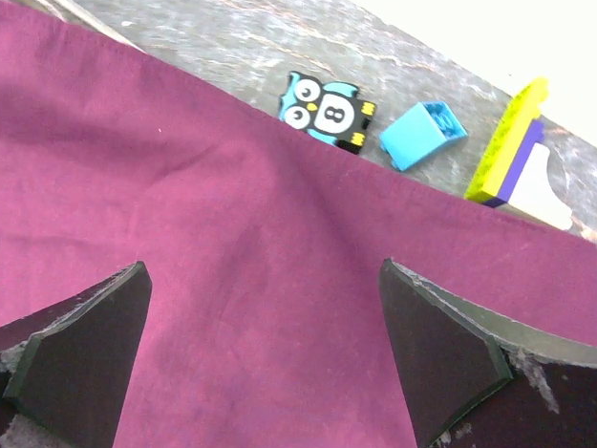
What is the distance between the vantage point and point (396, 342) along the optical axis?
134 millimetres

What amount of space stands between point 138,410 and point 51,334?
8.98 inches

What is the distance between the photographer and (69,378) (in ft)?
0.283

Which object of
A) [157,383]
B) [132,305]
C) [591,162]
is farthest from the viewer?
[591,162]

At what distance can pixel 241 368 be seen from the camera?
0.283 m

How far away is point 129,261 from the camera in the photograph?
0.953 ft

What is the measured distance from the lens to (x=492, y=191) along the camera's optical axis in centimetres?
28.3

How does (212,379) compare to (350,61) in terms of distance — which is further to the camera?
(350,61)

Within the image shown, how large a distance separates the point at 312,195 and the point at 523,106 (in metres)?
0.159

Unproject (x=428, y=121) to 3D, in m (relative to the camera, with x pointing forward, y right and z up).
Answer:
(0.285, 0.087, 0.069)

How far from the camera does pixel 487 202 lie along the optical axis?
0.967ft

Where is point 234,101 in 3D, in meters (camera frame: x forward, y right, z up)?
(0.290, -0.046, 0.087)

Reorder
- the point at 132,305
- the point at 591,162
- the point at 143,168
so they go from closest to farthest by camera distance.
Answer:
the point at 132,305
the point at 143,168
the point at 591,162

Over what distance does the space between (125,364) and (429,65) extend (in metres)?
0.314

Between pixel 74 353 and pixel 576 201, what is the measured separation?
0.345 metres

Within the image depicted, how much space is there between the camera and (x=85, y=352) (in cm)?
9.4

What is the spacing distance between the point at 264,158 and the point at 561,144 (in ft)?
0.740

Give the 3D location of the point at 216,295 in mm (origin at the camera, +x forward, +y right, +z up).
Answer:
(288, -58, -51)

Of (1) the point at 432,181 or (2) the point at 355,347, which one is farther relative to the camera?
(1) the point at 432,181

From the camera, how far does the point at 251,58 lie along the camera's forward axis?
0.331 meters

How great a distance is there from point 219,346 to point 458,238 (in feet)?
0.588

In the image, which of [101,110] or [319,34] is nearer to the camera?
[101,110]

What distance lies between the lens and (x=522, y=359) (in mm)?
71
